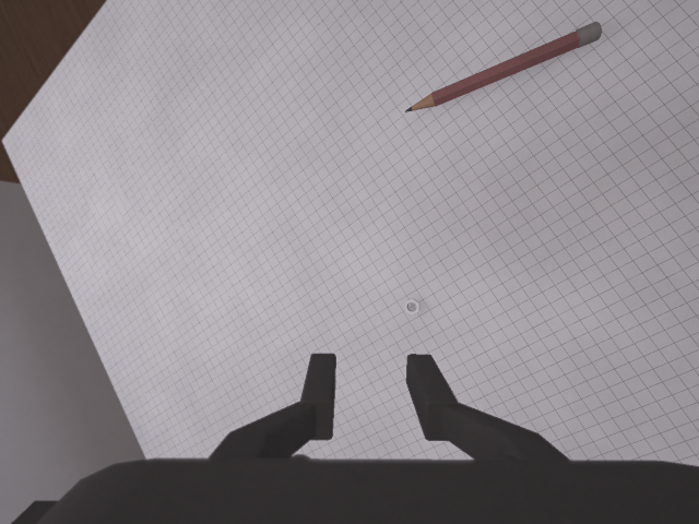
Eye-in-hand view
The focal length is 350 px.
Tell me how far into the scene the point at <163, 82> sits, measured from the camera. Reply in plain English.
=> About 314 mm from the camera.
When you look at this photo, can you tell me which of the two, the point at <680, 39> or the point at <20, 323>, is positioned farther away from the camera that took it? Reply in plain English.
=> It's the point at <20, 323>.
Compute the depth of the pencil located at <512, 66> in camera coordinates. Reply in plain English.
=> 209 mm or so.
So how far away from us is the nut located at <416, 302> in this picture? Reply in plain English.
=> 237 mm from the camera.
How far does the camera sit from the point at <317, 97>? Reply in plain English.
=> That's 263 mm.
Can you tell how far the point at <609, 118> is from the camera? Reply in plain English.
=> Approximately 201 mm.
